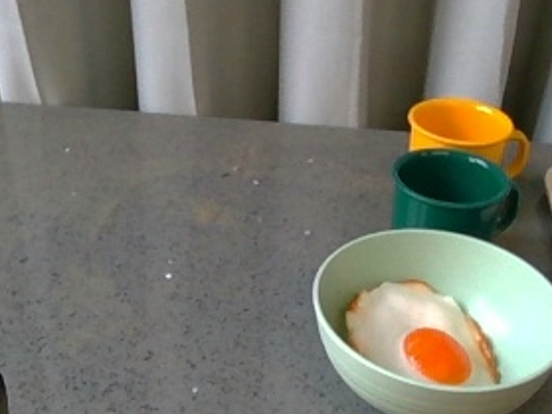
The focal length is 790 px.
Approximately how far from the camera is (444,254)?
0.465 meters

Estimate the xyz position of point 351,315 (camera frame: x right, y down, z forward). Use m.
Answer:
(0.041, 0.060, 0.432)

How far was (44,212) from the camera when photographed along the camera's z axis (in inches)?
22.42

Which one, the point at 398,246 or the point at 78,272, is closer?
the point at 398,246

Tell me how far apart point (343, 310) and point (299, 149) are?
253 mm

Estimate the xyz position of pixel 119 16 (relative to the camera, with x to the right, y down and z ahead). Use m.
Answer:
(-0.140, -0.169, 0.705)

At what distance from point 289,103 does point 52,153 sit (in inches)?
8.32

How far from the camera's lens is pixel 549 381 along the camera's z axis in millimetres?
437

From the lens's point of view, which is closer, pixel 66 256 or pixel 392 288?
pixel 392 288

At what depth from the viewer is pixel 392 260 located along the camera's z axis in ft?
1.517

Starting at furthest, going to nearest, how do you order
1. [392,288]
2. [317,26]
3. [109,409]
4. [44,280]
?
[317,26] > [44,280] > [392,288] > [109,409]

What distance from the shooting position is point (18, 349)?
442 mm

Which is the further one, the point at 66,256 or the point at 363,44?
the point at 363,44

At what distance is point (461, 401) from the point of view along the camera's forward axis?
35.5 centimetres

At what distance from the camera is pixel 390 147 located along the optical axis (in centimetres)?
67.2

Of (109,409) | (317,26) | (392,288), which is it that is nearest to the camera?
(109,409)

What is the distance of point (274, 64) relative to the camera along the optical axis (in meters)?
0.714

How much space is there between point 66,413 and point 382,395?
162 mm

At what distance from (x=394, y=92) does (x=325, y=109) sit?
0.218ft

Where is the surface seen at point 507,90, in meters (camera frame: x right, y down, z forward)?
(0.205, -0.103, 0.710)

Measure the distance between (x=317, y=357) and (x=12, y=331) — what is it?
178 millimetres

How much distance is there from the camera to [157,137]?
0.680 m
